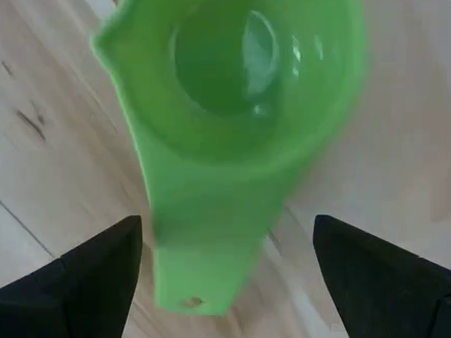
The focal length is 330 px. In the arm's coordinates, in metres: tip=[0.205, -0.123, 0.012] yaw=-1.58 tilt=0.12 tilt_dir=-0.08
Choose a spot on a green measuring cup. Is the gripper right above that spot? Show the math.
Green measuring cup: at (233, 59)
Where the gripper would land: (231, 226)
Offset right in the picture ~ 0.001 m
Offset up in the picture ~ 0.056 m
Picture right, in the arm's axes = (cos(yaw), sin(yaw)) = (cos(-1.58), sin(-1.58)) = (-0.009, -1.000)
Picture up, in the arm's axes = (-sin(yaw), cos(yaw)) = (1.000, -0.009)
Move = offset right * picture right + offset up * picture up = 0.001 * (-0.009, -1.000) + 0.056 * (1.000, -0.009) = (0.056, -0.002) m
Target = tip + move = (0.205, -0.123) + (0.056, -0.002) = (0.261, -0.125) m
Distance to move = sqrt(0.056**2 + (-0.002)**2) = 0.056 m
Lined up (within 0.02 m)? 0.056 >= 0.02, so no
